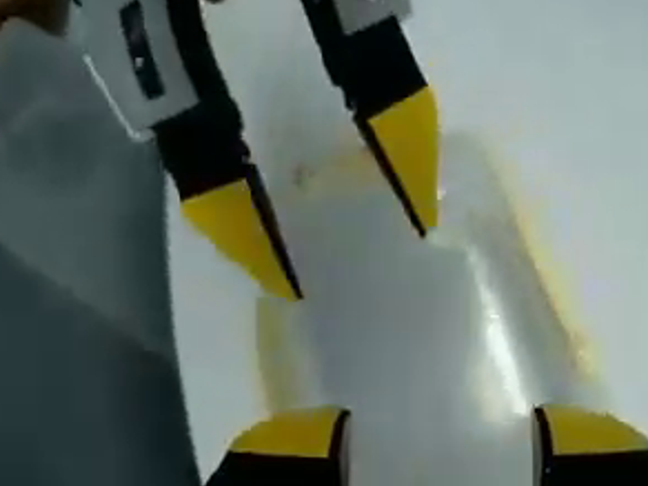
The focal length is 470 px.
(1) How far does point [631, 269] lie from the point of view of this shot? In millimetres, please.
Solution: About 207 millimetres from the camera.
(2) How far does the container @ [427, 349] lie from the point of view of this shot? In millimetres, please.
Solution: About 232 millimetres from the camera.
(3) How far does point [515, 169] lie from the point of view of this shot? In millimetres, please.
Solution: About 254 millimetres from the camera.
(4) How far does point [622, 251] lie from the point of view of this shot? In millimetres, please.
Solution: About 212 millimetres from the camera.
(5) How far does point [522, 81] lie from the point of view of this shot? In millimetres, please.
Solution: About 278 millimetres from the camera.
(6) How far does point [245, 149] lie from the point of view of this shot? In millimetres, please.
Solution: About 145 millimetres from the camera.
